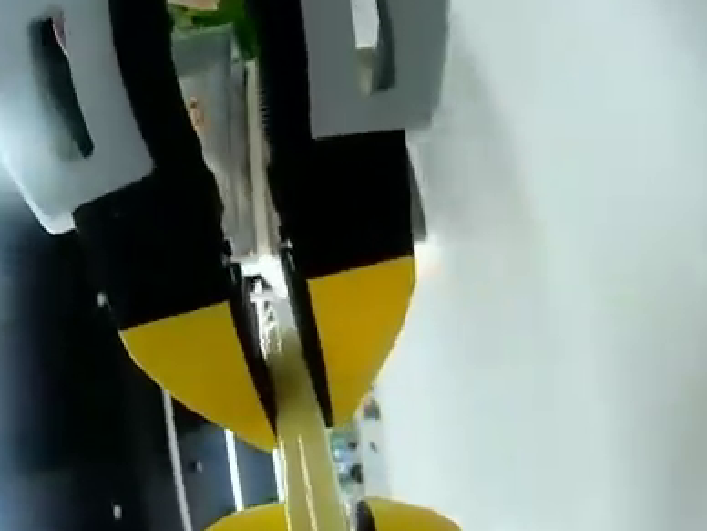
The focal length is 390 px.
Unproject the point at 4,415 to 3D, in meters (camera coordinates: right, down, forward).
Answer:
(-1.987, 0.769, 1.400)

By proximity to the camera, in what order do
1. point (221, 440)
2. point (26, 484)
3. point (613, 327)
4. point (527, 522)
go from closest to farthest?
point (613, 327) < point (527, 522) < point (26, 484) < point (221, 440)

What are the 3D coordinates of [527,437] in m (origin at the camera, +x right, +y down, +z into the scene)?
(0.093, 0.085, 0.173)

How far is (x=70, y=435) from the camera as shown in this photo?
189.4 centimetres

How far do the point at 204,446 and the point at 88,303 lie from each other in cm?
218.7

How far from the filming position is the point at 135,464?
2.476 metres

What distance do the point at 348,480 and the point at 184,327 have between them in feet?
17.846

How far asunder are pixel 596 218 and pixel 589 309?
0.111 feet

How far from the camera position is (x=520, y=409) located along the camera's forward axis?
0.603 ft

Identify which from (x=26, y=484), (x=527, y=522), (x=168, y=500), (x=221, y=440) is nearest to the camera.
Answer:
(x=527, y=522)

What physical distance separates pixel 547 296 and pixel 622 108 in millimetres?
89

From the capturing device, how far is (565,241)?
0.449ft

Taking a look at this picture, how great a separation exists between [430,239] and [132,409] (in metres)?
3.244

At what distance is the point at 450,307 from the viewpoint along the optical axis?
0.297 metres

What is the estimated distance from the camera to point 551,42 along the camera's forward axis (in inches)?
4.59

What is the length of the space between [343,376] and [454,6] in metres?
0.220

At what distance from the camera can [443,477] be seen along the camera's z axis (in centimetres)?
34.2

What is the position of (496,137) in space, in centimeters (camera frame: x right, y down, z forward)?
(7.3, -6.7, 18.2)

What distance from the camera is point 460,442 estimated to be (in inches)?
11.46

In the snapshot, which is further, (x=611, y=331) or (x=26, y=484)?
(x=26, y=484)

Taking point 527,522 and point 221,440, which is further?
point 221,440

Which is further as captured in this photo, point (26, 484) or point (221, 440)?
point (221, 440)

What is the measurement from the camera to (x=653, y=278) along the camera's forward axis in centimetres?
9.0
